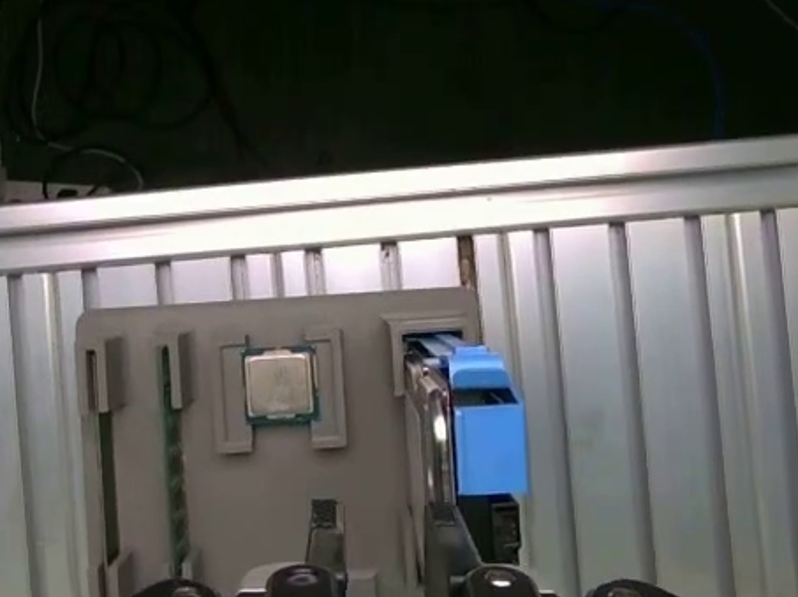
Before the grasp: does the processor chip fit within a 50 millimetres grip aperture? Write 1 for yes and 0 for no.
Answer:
1
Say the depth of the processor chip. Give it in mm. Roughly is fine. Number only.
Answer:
345
